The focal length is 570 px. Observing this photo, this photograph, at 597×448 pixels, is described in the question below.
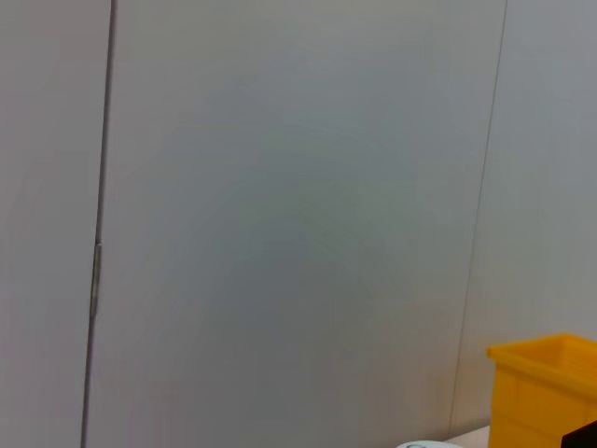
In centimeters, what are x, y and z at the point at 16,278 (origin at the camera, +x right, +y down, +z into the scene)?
(-16.1, 3.1, 33.5)

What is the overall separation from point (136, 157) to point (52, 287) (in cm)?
9.6

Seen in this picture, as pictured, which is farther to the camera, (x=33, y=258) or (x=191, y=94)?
(x=191, y=94)

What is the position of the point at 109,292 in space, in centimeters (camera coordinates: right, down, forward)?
(-11.8, 4.3, 37.1)

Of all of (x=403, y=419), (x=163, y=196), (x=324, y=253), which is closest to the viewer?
(x=163, y=196)

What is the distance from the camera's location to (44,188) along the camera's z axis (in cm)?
33.6

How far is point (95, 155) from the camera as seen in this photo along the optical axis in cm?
35.0

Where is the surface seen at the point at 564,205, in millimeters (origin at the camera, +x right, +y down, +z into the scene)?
(326, -24, 687)

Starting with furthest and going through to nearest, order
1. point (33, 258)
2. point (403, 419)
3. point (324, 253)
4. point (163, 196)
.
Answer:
point (403, 419), point (324, 253), point (163, 196), point (33, 258)

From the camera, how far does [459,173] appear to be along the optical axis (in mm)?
566

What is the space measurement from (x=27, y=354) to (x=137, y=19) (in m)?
0.21

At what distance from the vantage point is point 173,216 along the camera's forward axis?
1.278ft

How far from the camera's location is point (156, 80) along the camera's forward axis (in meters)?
0.37

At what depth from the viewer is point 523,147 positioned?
623 mm

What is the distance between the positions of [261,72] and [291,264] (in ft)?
0.49

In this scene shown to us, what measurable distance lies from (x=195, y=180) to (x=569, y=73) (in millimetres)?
484

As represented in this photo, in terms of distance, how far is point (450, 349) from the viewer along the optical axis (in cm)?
59.8

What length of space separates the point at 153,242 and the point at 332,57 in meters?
0.20

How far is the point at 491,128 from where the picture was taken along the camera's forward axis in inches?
23.04

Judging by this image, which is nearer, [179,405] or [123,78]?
[123,78]

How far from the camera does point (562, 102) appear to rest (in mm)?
653

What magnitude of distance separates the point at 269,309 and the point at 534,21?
420 mm

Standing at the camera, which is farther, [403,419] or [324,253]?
[403,419]
